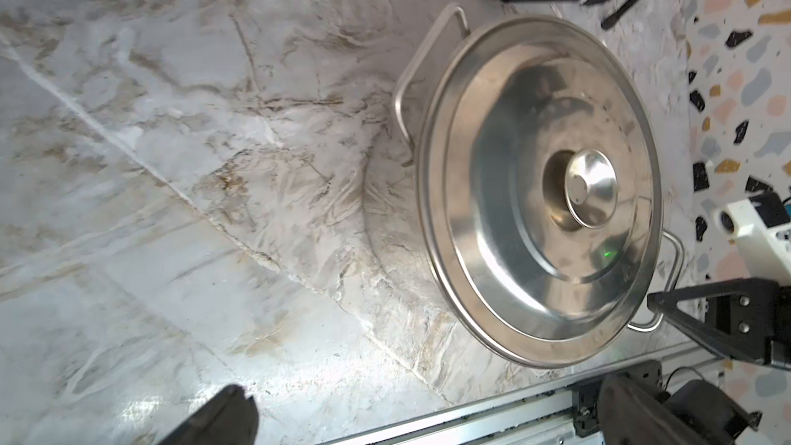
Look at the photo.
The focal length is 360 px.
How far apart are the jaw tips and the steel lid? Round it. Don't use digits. Eight inches
